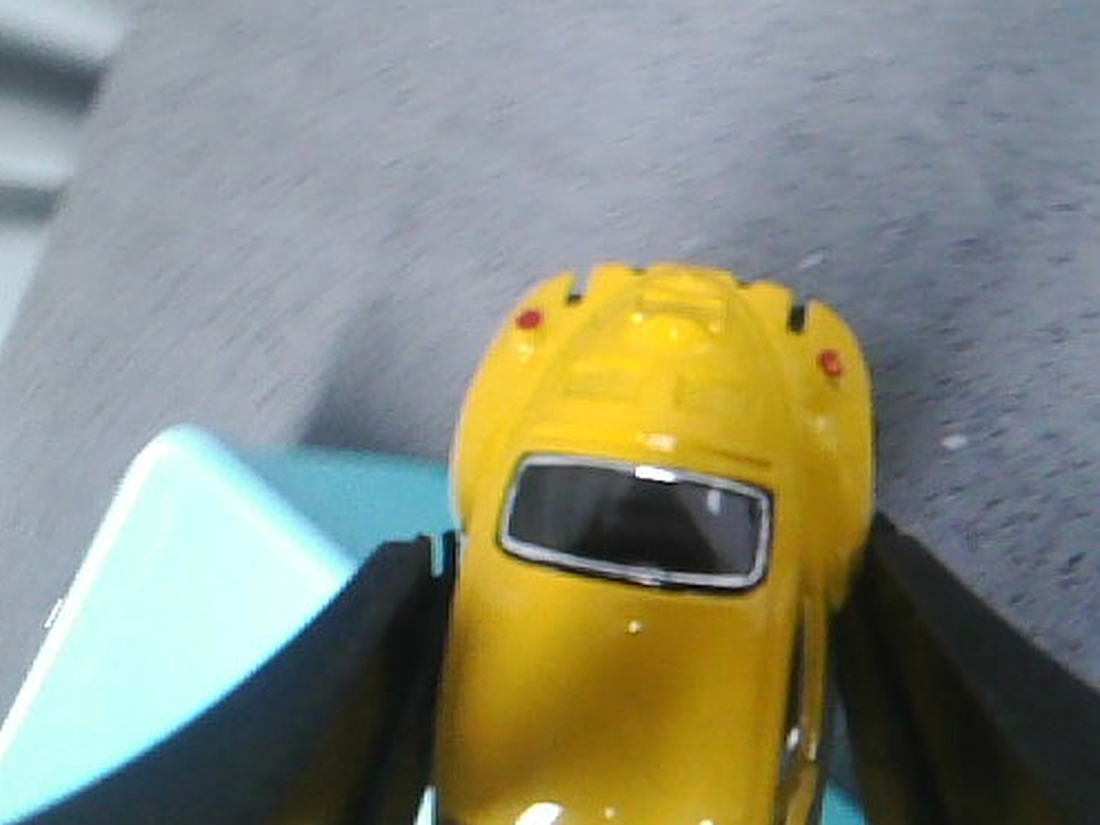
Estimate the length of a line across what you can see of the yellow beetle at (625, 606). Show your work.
True size: about 3.7 cm
Edge pixels: (455, 597), (828, 617)
Size in the image = sqrt((828 - 455)^2 + (617 - 597)^2) = 374 px
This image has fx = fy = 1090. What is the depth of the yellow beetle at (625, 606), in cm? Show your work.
Distance from the camera = focal length * true size / size in the image = 1090 * 3.7 / 374 = 10.8 cm
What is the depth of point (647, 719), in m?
0.099
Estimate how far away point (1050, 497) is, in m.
0.270
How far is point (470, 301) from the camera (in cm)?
35.1
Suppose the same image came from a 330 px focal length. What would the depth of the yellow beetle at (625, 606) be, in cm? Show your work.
Distance from the camera = focal length * true size / size in the image = 330 * 3.7 / 374 = 3.3 cm
